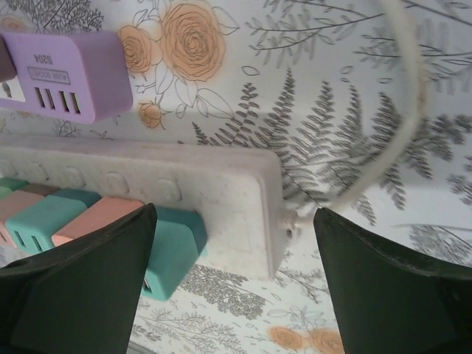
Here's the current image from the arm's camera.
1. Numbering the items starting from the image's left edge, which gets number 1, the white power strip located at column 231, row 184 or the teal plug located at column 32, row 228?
the teal plug
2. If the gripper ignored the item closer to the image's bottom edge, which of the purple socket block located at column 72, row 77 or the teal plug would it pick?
the purple socket block
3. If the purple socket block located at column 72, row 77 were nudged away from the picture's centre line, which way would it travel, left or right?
left
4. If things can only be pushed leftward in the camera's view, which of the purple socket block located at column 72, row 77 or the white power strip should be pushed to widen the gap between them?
the purple socket block
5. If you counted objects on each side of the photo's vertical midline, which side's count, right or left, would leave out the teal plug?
right
